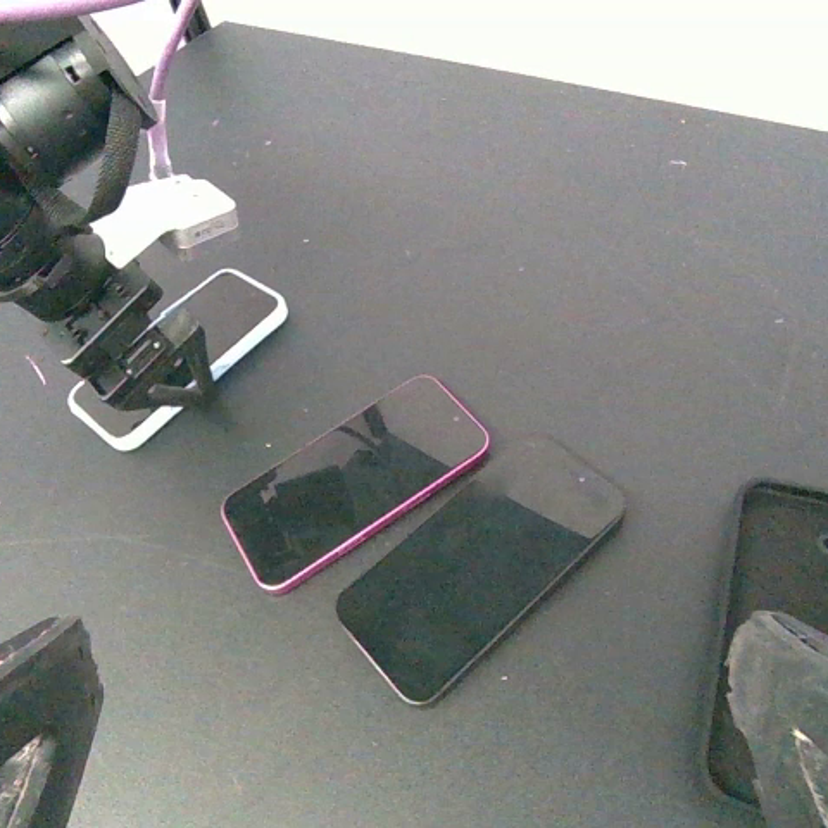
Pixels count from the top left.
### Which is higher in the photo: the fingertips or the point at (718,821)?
In the photo, the fingertips appear higher than the point at (718,821).

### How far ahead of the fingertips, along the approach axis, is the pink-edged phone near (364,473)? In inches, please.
For the fingertips to be even with the pink-edged phone near (364,473), the arm must advance 10.1 in.

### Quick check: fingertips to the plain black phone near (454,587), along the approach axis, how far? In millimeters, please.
The along-axis distance from the fingertips to the plain black phone near (454,587) works out to 189 mm.

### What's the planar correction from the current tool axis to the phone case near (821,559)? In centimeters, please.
Aligning the claw with the phone case near (821,559) in the tool frame takes 19.1 cm right and 12.3 cm down.

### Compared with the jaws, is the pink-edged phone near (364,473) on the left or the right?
To reach the pink-edged phone near (364,473), the hand has to go left.

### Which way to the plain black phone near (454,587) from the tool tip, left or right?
To center on the plain black phone near (454,587), the arm must translate right.

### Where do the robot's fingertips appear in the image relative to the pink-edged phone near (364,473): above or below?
The robot's fingertips appear below the pink-edged phone near (364,473) in the image.

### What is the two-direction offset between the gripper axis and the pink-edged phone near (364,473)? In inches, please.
Aligning the claw with the pink-edged phone near (364,473) in the tool frame takes 1.0 in left and 4.8 in down.

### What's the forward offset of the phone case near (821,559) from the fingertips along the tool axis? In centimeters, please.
The axial distance from the jaws to the phone case near (821,559) is 18.1 cm.

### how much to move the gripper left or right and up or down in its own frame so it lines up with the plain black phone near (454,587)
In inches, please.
Aligning the claw with the plain black phone near (454,587) in the gripper's own frame takes 0.9 in right and 5.8 in down.

